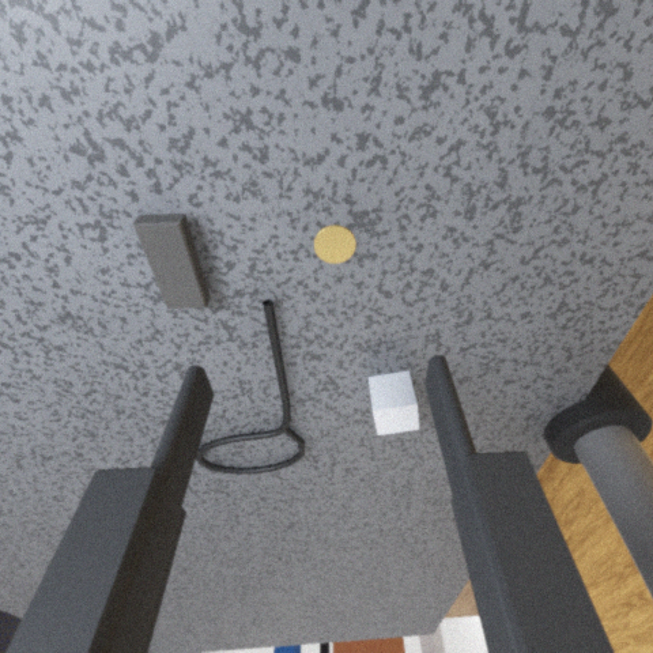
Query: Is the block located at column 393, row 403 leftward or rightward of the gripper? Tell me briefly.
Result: For the block located at column 393, row 403, it's right.
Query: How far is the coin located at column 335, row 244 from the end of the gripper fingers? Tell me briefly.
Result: approx 102 mm
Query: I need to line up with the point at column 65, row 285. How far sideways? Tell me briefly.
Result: My estimate is 159 mm to the left.
